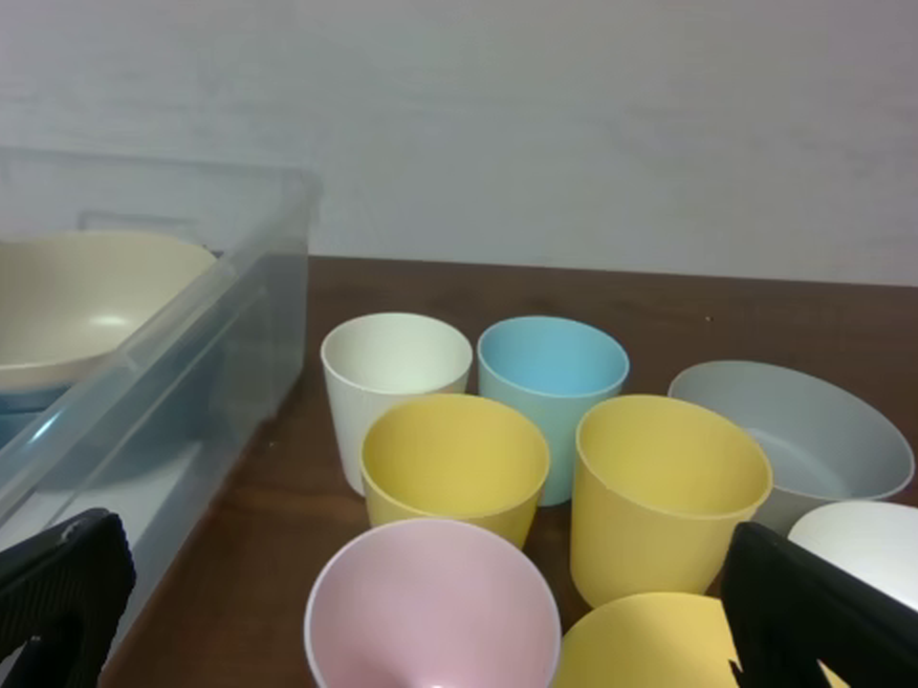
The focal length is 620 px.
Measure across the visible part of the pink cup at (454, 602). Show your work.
Physical size ≈ 7.4 cm
Edges: (308, 602), (553, 602)
Apparent size = 553 - 308 = 245 px
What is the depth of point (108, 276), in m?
0.40
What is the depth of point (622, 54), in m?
0.51
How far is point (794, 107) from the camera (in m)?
0.52
